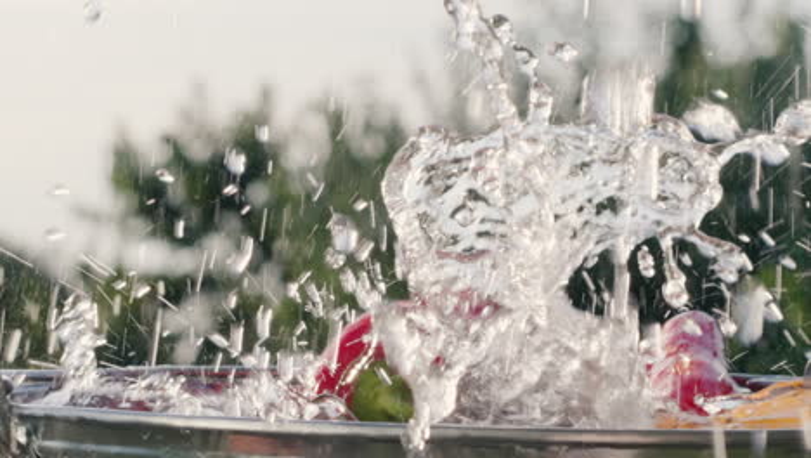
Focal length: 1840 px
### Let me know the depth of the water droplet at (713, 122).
about 34.2 inches

